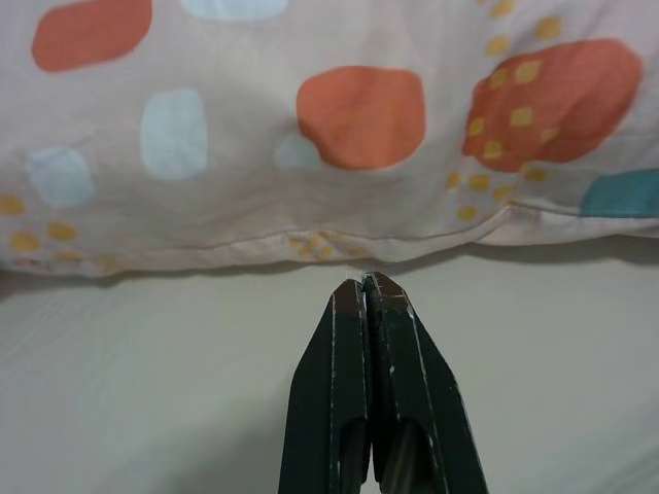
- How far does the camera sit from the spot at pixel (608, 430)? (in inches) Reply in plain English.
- In camera coordinates, the spot at pixel (608, 430) has a depth of 8.3 in.
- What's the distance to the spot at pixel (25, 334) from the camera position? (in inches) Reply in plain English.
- Relative to the camera, the spot at pixel (25, 334) sits at a depth of 11.6 in.
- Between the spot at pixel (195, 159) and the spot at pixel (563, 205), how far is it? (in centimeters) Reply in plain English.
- The segment joining the spot at pixel (563, 205) and the spot at pixel (195, 159) has a length of 18.7 cm.
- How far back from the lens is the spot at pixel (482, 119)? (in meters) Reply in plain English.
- The spot at pixel (482, 119) sits 0.189 m from the camera.
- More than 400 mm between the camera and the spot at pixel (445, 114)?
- No
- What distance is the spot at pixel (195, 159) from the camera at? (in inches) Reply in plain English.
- The camera sees the spot at pixel (195, 159) at a depth of 8.1 in.
